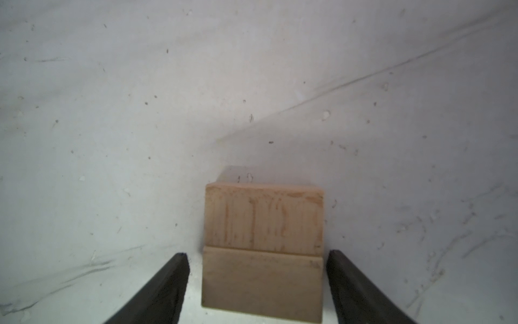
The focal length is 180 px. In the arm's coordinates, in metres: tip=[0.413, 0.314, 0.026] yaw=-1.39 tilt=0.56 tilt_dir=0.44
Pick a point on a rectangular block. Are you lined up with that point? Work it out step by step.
Rectangular block: pixel (267, 284)
Going straight down, the gripper lands at: (257, 262)
Error right in the picture: about 0.006 m
Error up in the picture: about -0.008 m
Picture right, in the arm's axes = (cos(yaw), sin(yaw)) = (cos(-1.39), sin(-1.39)) = (0.180, -0.984)
Picture up, in the arm's axes = (-sin(yaw), cos(yaw)) = (0.984, 0.180)
Move = error right * picture right + error up * picture up = 0.006 * (0.180, -0.984) + (-0.008) * (0.984, 0.180) = (-0.007, -0.007) m
Goal = tip + move = (0.413, 0.314) + (-0.007, -0.007) = (0.406, 0.307) m
Distance to move = sqrt((-0.007)^2 + (-0.007)^2) = 0.010 m
Lined up (within 0.02 m)? 0.010 < 0.02, so yes
